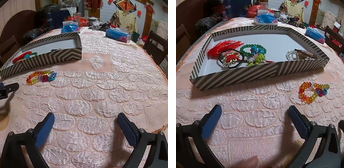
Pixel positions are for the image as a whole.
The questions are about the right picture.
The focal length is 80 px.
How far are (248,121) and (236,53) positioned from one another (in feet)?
0.507

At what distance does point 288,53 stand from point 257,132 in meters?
0.198

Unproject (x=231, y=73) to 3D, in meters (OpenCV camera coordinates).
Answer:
(-0.040, -0.016, 0.108)

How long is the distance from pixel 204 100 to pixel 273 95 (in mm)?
118

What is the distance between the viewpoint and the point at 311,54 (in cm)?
17.2

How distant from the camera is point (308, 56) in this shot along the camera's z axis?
167 mm

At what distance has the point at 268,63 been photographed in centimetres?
11.3

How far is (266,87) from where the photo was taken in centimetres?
13.4

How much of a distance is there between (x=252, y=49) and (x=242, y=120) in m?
0.136

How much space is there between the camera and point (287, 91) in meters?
0.132

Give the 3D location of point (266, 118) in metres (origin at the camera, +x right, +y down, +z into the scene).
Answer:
(0.009, 0.049, 0.105)

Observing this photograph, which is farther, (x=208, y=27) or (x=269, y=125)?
(x=208, y=27)

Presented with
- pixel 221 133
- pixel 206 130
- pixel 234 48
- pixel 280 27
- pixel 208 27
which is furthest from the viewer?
pixel 208 27

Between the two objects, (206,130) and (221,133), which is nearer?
(206,130)

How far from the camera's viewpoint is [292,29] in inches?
10.35

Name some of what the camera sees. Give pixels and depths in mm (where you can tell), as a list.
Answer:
- hair clip (305, 53): 170 mm
- green bead bracelet (245, 46)
- black hair tie (230, 64)
- clear bead bracelet (291, 55)
- striped shallow box (235, 76): 116 mm
- multicoloured bead bracelet (313, 92)

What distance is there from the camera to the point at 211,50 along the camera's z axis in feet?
0.577

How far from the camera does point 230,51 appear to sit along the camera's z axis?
0.183 m
